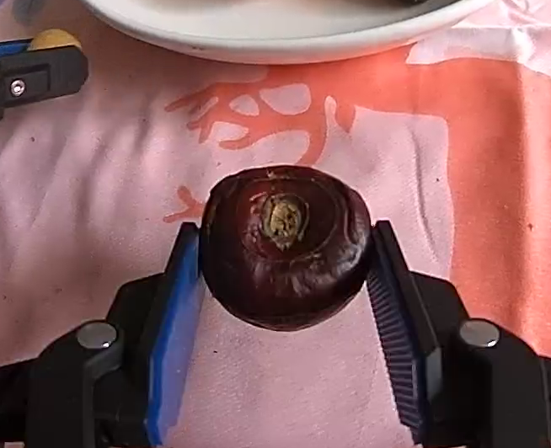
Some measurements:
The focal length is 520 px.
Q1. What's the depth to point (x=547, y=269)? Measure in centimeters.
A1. 14.5

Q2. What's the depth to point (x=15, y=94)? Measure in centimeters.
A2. 15.4

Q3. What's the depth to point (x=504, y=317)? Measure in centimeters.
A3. 14.3

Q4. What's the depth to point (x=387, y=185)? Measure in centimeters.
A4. 16.9

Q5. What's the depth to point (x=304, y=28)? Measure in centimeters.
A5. 19.7

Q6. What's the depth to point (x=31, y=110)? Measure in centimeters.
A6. 21.6

